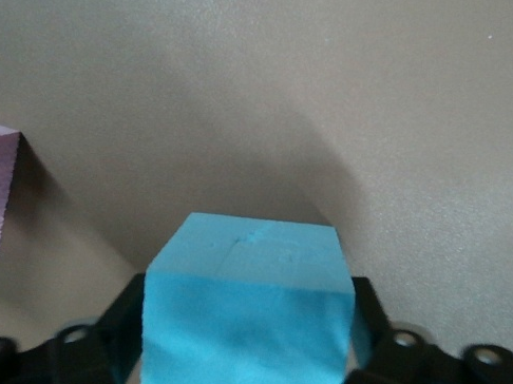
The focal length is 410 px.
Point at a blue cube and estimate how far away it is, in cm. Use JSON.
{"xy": [249, 301], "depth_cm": 11.6}
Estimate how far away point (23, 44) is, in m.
0.167
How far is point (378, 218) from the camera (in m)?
0.174
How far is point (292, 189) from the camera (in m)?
0.173
